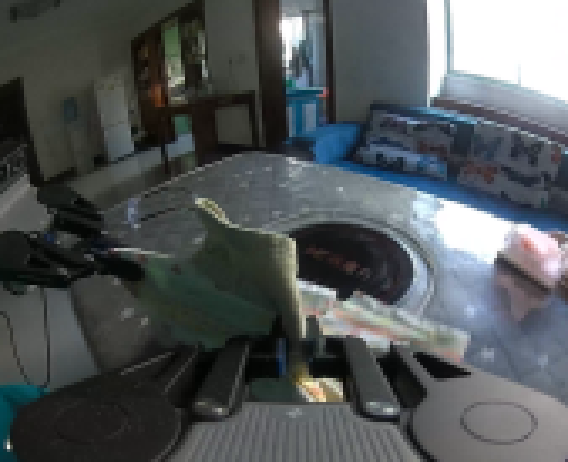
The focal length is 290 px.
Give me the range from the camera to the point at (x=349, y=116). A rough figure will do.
217 centimetres.
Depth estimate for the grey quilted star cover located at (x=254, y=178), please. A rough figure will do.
76 centimetres.
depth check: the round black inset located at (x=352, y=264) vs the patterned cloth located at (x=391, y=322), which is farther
The round black inset.
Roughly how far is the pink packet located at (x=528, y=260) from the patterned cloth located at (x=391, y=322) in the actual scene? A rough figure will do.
28 centimetres.
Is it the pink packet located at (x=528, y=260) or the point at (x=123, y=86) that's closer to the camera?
The pink packet located at (x=528, y=260).
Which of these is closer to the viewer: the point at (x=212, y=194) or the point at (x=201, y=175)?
The point at (x=212, y=194).
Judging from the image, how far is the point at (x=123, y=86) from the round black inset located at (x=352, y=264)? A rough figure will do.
531 centimetres.
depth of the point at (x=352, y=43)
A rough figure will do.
187 centimetres.
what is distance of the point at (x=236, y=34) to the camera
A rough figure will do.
253 centimetres.
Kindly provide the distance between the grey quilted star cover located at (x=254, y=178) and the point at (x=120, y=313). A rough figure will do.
50 centimetres.
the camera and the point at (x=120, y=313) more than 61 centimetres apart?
No.
